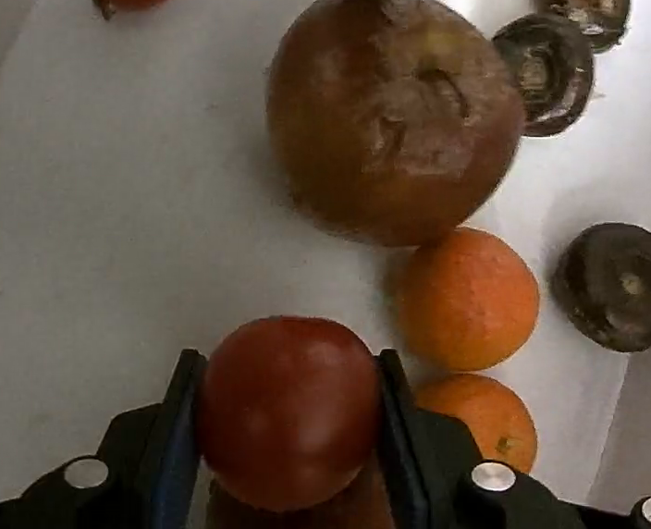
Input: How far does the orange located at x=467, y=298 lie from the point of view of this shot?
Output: 148 millimetres
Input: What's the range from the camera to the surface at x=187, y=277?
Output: 165 millimetres
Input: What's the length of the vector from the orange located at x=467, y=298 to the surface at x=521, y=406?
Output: 37 millimetres
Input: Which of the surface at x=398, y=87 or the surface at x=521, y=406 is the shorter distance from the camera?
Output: The surface at x=398, y=87
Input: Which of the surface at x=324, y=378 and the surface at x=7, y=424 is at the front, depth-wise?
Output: The surface at x=324, y=378
